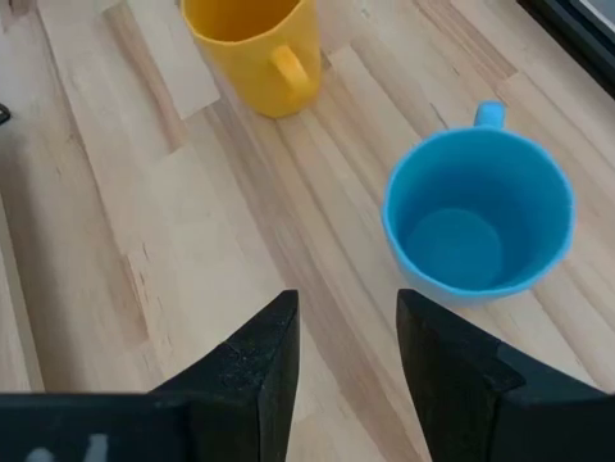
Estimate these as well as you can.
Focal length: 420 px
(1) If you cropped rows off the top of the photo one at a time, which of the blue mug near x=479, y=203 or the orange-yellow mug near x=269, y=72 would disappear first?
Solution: The orange-yellow mug.
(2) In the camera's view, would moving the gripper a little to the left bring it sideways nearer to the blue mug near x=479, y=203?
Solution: No.
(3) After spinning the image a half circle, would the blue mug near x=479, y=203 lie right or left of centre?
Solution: Left.
